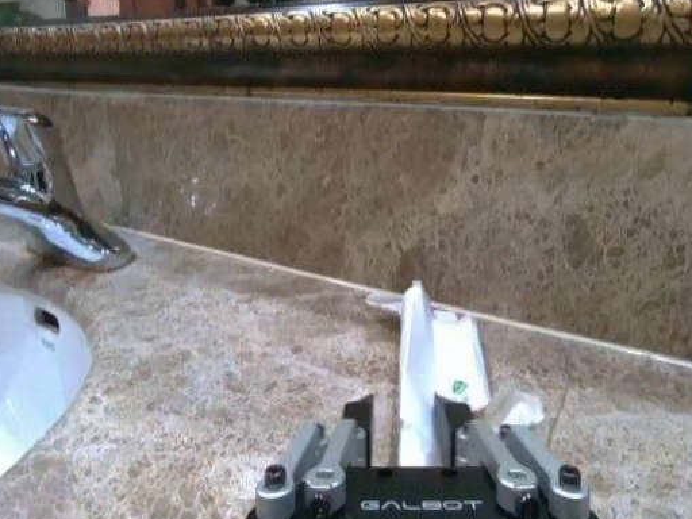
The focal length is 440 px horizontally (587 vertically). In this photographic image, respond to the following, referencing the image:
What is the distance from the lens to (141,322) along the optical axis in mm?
385

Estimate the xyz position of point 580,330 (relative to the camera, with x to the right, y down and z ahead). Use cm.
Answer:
(17.0, 3.9, 30.3)

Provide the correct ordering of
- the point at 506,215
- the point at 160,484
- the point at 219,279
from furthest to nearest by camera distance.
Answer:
the point at 219,279 → the point at 506,215 → the point at 160,484

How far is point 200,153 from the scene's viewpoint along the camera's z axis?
1.539ft

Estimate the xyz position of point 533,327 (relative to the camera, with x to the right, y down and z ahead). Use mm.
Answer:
(142, 39, 321)

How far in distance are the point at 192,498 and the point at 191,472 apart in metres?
0.017

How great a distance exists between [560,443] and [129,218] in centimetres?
50.8

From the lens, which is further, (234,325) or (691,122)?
(234,325)

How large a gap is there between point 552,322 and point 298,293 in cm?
21.4

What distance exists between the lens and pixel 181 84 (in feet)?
1.537

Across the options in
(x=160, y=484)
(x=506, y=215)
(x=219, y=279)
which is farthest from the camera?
(x=219, y=279)

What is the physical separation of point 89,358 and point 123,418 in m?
0.084

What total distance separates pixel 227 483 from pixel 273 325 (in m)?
0.136

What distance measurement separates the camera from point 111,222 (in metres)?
0.571

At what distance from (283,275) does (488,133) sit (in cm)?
21.5

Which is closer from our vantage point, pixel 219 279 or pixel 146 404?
pixel 146 404

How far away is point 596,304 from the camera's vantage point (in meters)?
0.294

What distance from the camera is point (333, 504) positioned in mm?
123

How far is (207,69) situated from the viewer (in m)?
0.441

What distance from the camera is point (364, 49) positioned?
1.132 ft

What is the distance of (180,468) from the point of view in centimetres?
24.8

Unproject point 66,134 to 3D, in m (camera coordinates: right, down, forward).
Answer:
(-0.351, -0.118, 0.588)
